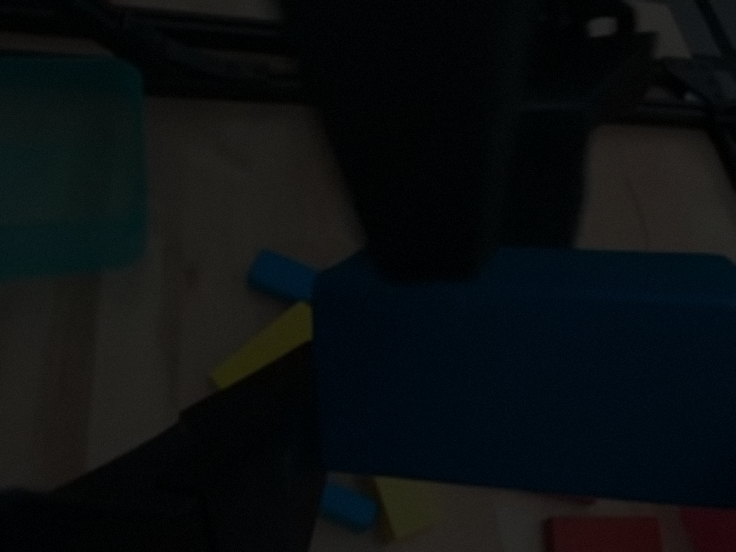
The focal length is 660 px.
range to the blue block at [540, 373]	3.3 inches
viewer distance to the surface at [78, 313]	17.2 inches
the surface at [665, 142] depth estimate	23.8 inches
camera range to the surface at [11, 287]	17.3 inches
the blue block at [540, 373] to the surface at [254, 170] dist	17.7 inches
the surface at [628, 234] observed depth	21.3 inches
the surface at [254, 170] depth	20.1 inches
